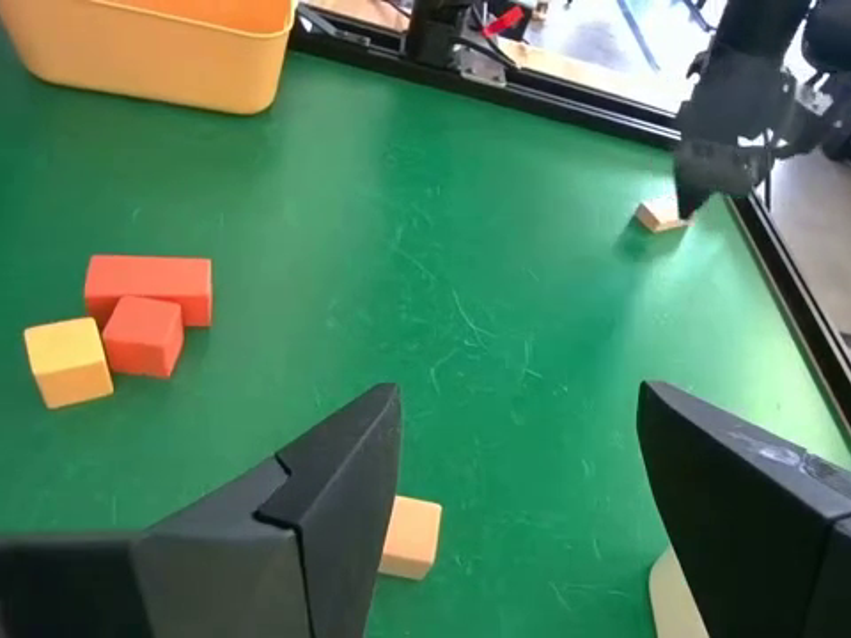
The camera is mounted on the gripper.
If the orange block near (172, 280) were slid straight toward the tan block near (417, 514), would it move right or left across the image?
Right

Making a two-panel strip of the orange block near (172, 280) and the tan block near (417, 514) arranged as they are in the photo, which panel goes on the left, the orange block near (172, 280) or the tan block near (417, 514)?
The orange block

